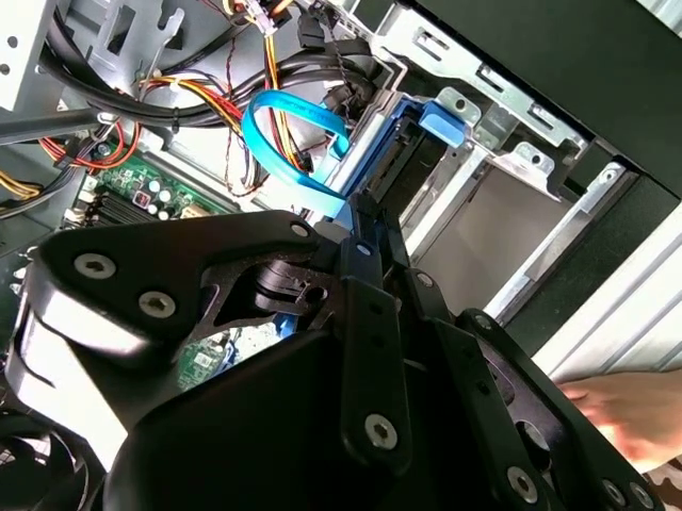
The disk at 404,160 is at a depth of 16 centimeters.
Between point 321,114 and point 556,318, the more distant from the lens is point 321,114.
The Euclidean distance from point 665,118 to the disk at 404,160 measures 9 centimeters.
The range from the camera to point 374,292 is 10 centimeters.
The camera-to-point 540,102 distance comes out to 14 centimeters.
